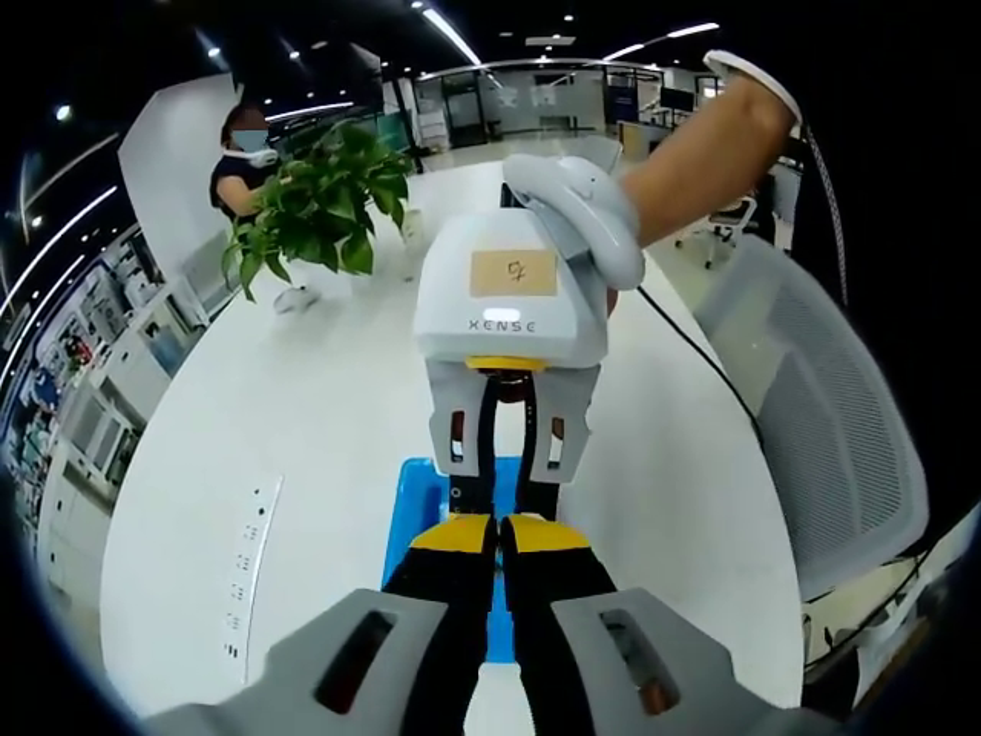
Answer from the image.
Prompt: Turning the photo upside down by flipping it top to bottom, on which side would the potted plant appear, left or right?
Response: left

Prompt: To put the potted plant dead centre, is aiming the camera a bit more to the left the correct fix?
Response: yes

